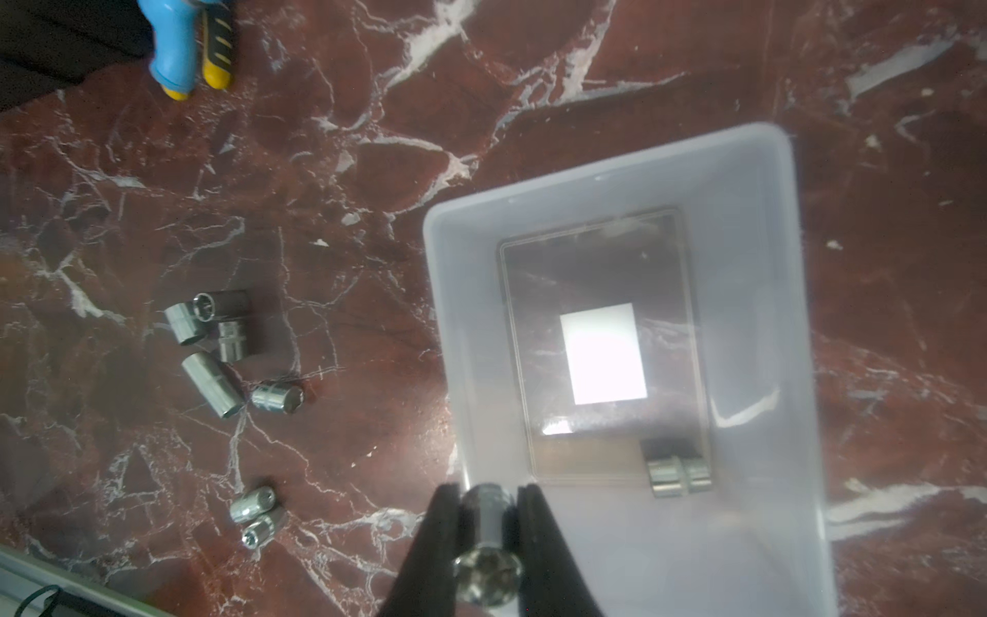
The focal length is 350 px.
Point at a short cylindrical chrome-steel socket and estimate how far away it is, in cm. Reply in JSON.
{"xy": [200, 365], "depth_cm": 24.4}
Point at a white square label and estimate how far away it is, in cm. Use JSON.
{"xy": [601, 330], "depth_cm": 17.8}
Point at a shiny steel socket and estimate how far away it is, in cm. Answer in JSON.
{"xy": [251, 504], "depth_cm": 24.0}
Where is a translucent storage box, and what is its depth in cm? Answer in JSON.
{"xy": [618, 286], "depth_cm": 17.4}
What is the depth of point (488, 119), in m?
0.186
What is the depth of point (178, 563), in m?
0.291
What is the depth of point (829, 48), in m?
0.144
